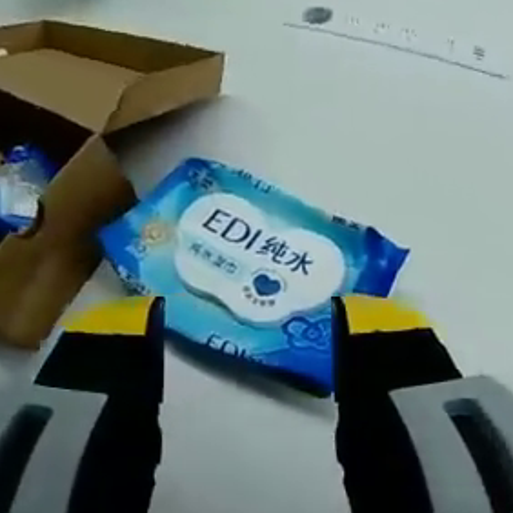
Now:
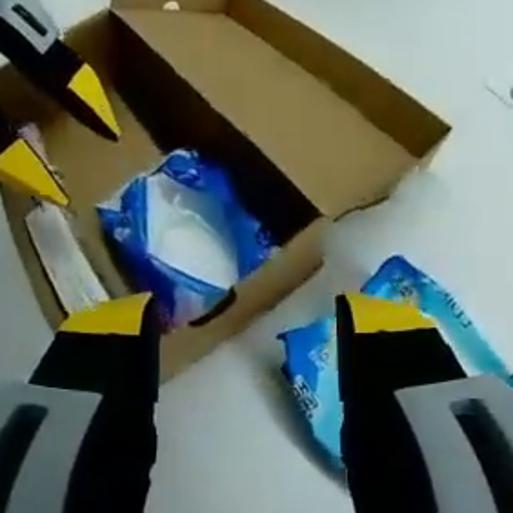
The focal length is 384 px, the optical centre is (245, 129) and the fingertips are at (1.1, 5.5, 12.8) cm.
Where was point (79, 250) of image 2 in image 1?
out of view
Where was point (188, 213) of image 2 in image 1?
[24, 185]
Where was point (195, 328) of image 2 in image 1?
[23, 240]
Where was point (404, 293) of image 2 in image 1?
[206, 185]
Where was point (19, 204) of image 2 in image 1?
out of view
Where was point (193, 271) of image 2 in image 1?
[28, 214]
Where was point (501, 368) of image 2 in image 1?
[318, 213]
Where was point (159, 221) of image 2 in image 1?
[7, 197]
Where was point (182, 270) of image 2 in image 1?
[22, 216]
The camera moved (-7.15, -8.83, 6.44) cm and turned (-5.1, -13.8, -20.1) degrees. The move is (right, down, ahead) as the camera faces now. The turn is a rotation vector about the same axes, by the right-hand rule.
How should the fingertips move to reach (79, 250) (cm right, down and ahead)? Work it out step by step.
In image 1: out of view, so can't triangulate
Depth ≈ 21.4 cm
Right of the camera ≈ -10.3 cm
Down from the camera ≈ 7.5 cm
Offset = (right, down, depth) - fingertips = (-10.3, 7.5, 21.4) - (1.1, 5.5, 12.8) = (-11.4, 2.0, 8.6) cm
Would the fingertips close on that exact spot? no
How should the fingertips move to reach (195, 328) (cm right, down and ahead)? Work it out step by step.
In image 1: (23, 240)
Lens distortion: too large to triangulate
Depth ≈ 16.8 cm
Right of the camera ≈ -2.4 cm
Down from the camera ≈ 9.7 cm
Offset = (right, down, depth) - fingertips = (-2.4, 9.7, 16.8) - (1.1, 5.5, 12.8) = (-3.5, 4.2, 4.0) cm
Would the fingertips close on that exact spot? no
